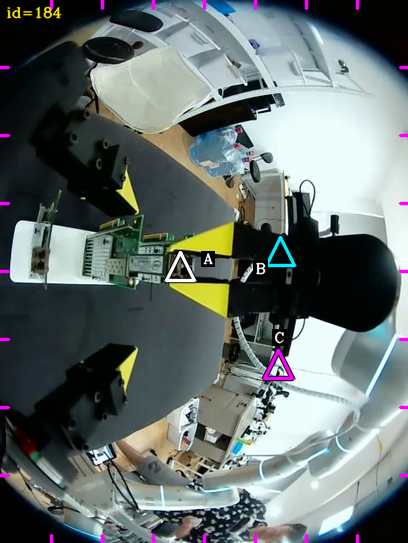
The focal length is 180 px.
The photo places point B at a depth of 14.0 centimetres.
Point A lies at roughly 12.8 centimetres from the camera.
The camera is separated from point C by 230.5 centimetres.
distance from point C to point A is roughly 281.1 centimetres
